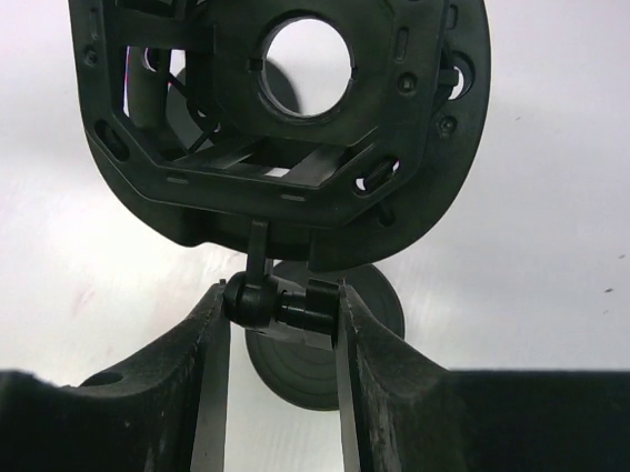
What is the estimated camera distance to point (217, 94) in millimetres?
131

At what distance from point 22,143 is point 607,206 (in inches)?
18.08

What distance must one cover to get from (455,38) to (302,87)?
276 millimetres

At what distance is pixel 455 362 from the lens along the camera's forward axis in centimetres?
30.3

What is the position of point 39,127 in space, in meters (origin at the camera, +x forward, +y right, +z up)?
(0.354, -0.229, 0.090)

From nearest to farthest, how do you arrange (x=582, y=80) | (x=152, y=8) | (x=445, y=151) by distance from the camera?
(x=445, y=151)
(x=152, y=8)
(x=582, y=80)

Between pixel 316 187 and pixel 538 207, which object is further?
pixel 538 207

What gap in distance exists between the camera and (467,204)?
0.325m

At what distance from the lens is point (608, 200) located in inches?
12.65

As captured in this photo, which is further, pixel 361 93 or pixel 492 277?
pixel 492 277

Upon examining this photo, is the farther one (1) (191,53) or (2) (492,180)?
(2) (492,180)

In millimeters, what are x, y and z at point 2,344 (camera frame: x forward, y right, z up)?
(318, -235, -82)

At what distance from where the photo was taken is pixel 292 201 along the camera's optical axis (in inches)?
3.91

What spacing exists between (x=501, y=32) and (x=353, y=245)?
0.328m

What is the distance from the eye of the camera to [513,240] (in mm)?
318

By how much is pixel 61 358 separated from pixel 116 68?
28.7 centimetres

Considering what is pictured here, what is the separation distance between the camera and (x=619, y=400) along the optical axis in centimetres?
3.3

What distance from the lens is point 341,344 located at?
0.377ft

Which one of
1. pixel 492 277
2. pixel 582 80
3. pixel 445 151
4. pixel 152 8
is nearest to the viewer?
pixel 445 151

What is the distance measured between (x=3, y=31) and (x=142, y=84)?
0.370 m

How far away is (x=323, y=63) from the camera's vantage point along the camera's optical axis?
354 millimetres

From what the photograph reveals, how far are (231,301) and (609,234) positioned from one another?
303 mm

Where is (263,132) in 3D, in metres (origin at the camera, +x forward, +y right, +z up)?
(0.134, -0.016, 0.032)
